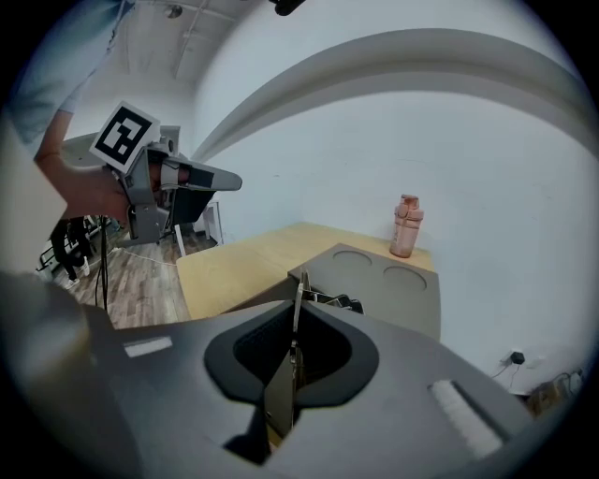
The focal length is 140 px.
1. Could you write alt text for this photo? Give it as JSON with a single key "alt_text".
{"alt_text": "Fisheye view from a gripper in a white-walled room, with a light wooden table, a pink bottle, and a person's arm beside a device bearing a black-and-white square marker."}
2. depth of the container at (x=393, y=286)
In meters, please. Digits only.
0.20
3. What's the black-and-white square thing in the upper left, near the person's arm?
It's a printed square marker, like the tags used for camera tracking, attached to a grey device.
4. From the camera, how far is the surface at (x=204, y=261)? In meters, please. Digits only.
0.35
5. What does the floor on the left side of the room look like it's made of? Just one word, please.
Wood
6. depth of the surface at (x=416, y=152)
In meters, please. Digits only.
0.37
